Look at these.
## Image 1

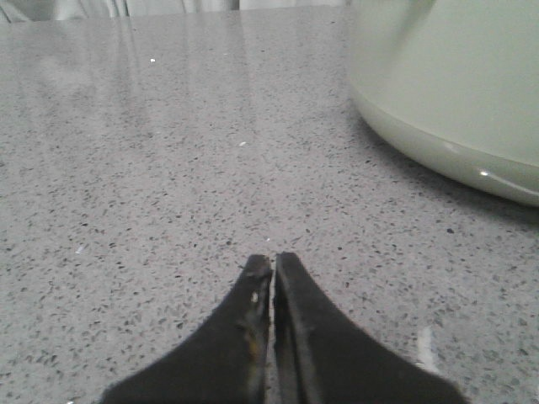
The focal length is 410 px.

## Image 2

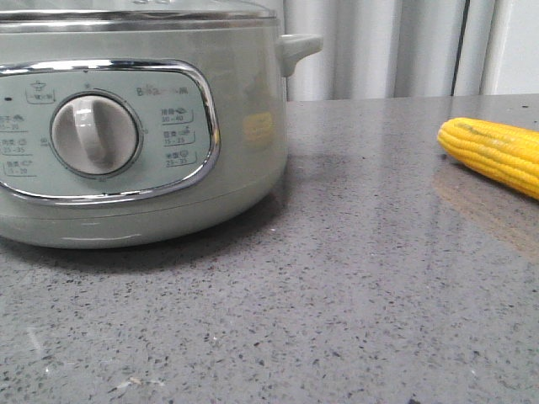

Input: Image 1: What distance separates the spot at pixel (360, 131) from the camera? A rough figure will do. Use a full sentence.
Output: The spot at pixel (360, 131) has a depth from the camera of 11 in.
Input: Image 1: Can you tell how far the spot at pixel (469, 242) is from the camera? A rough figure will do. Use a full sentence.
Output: The z-distance from the camera to the spot at pixel (469, 242) is 8 in.
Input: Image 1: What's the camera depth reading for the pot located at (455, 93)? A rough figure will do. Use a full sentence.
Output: By my estimate, the pot located at (455, 93) is 7 in from the camera.
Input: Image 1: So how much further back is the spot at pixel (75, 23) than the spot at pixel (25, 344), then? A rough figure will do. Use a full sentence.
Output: The additional distance from the camera to the spot at pixel (75, 23), beyond the spot at pixel (25, 344), is 16 in.
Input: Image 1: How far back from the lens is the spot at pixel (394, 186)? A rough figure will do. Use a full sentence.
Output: The spot at pixel (394, 186) has a depth from the camera of 9 in.
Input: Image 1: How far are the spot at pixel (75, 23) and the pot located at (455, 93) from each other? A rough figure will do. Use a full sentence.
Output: The pot located at (455, 93) lies at a distance from the spot at pixel (75, 23) of about 21 in.
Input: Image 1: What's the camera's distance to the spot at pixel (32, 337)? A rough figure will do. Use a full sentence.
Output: The depth of the spot at pixel (32, 337) is 6 in.
